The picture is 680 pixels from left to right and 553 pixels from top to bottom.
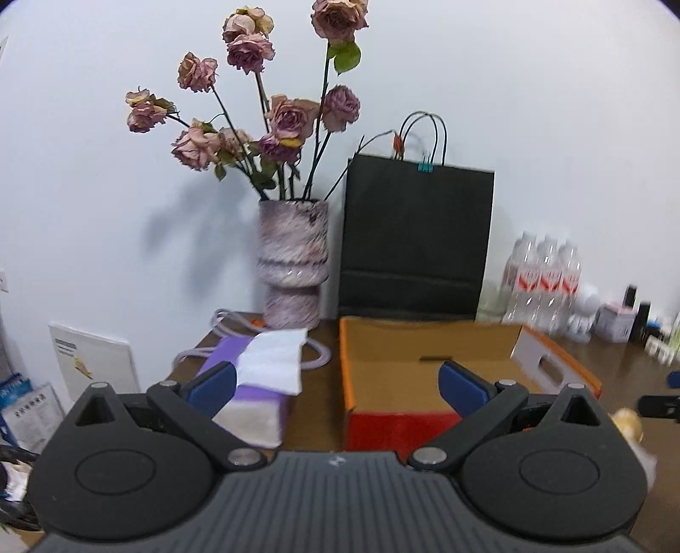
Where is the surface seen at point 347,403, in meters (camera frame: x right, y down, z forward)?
(0.010, 0.110, 0.287)

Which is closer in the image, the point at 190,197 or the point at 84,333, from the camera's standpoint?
the point at 190,197

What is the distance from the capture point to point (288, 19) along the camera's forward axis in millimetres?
511

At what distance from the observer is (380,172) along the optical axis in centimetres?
51.2

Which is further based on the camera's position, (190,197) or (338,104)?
(190,197)

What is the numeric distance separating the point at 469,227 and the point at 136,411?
544 mm

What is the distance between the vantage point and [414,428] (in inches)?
10.72

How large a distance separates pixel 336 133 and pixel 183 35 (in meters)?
0.491

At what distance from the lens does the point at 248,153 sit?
487 mm

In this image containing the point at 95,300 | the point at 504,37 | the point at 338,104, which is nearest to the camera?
the point at 338,104

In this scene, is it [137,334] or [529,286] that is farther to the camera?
[137,334]

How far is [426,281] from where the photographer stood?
0.547 meters

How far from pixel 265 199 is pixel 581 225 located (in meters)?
0.726

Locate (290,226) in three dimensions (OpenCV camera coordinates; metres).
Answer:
(-0.079, -0.101, 0.519)

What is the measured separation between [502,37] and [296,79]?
498 millimetres

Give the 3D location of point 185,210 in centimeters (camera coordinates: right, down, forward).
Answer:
(-34.7, -17.3, 65.4)

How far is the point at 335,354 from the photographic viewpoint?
52.6 centimetres

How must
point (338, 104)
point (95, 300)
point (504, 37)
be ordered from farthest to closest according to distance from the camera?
point (95, 300), point (504, 37), point (338, 104)

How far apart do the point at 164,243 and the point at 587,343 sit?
41.71 inches

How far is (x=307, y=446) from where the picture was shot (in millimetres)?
314

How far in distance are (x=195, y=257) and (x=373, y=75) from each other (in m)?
0.560

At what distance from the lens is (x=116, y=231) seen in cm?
67.5

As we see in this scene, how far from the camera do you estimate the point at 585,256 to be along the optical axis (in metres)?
0.619
